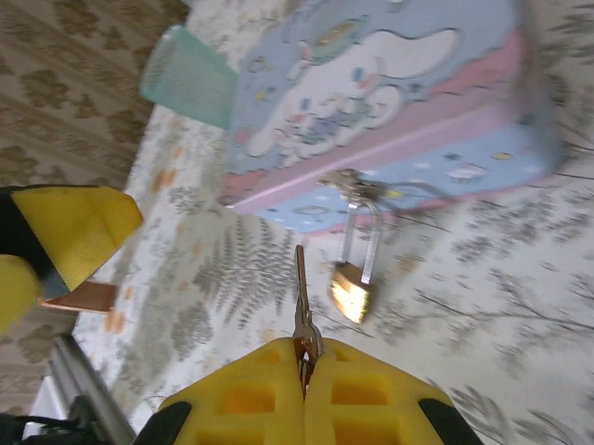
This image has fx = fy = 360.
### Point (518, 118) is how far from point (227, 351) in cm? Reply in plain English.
They're about 25.9 centimetres apart.

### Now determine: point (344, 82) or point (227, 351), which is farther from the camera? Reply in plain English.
That's point (227, 351).

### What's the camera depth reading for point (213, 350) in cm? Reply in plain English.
Depth: 31.1 centimetres.

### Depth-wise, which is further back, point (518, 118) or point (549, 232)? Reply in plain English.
Farther: point (549, 232)

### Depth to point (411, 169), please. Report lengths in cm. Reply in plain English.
About 16.4 centimetres from the camera.

